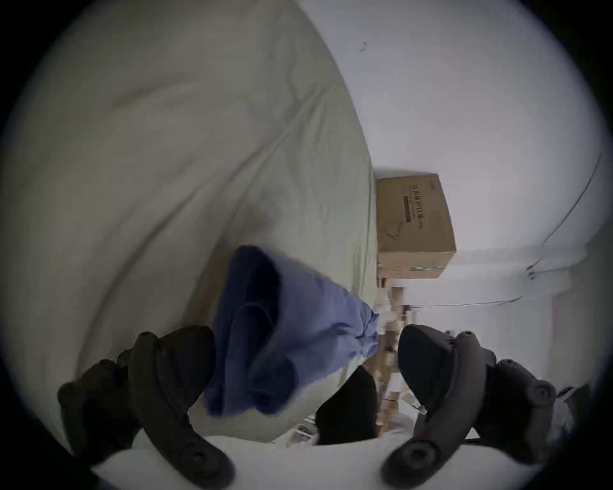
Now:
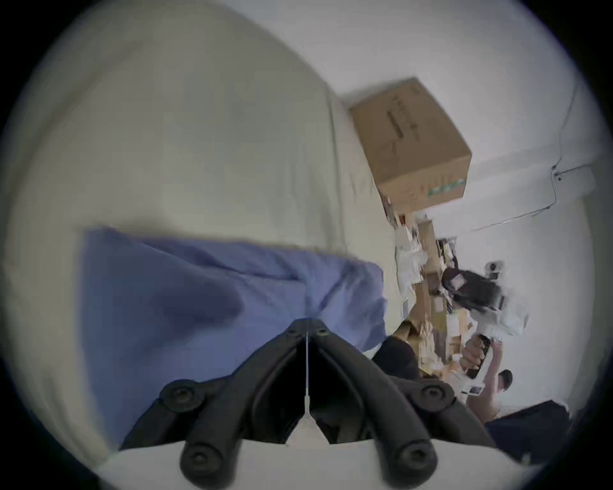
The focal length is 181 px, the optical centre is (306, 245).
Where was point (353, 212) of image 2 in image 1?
[365, 275]
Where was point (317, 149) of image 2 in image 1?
[362, 227]
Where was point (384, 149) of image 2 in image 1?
[392, 226]
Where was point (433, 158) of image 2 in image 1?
[425, 246]
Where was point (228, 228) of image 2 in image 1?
[338, 279]
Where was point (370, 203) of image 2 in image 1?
[371, 268]
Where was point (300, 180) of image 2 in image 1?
[356, 252]
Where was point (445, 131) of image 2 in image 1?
[443, 228]
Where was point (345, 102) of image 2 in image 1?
[375, 173]
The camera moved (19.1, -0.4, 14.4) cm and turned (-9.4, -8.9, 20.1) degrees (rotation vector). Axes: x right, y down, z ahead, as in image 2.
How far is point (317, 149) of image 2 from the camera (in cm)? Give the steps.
In image 1: (362, 227)
Lens distortion: too large to triangulate
Depth ~ 36.6 cm
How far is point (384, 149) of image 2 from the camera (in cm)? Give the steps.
In image 1: (392, 226)
Lens distortion: too large to triangulate
Depth ~ 76.7 cm
